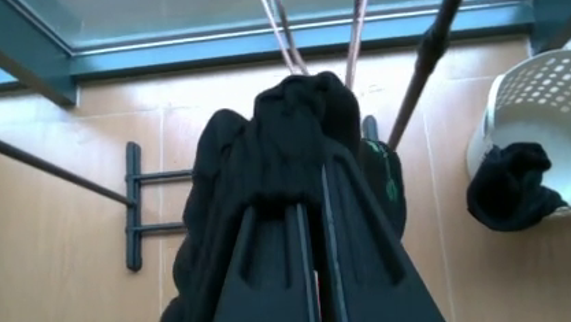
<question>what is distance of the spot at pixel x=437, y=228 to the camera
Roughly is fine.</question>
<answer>4 feet.</answer>
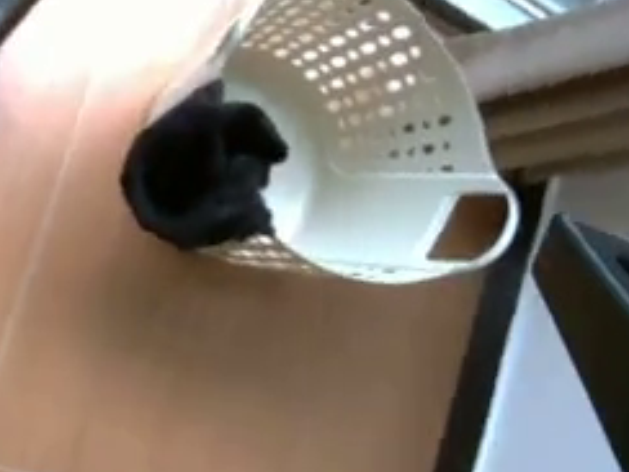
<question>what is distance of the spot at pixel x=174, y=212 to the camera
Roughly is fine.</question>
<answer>3 feet.</answer>
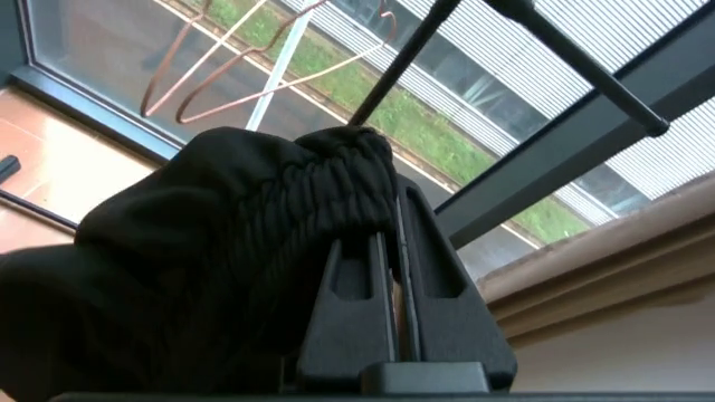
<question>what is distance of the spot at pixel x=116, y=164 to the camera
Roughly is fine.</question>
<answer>4 feet.</answer>
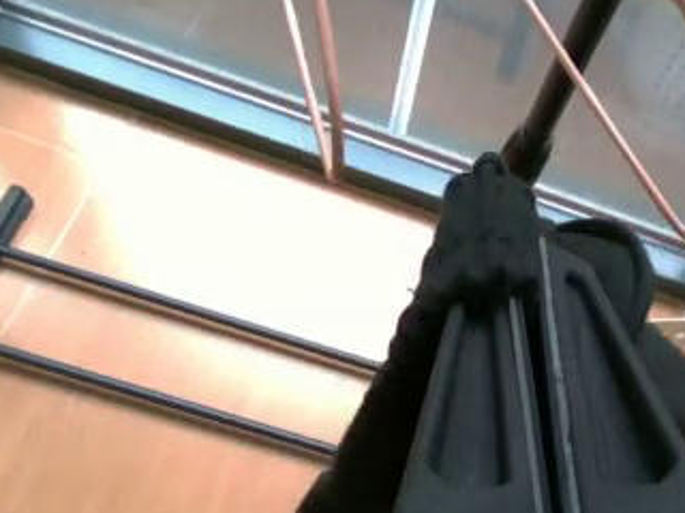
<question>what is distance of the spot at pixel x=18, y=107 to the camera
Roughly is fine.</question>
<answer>5 feet.</answer>
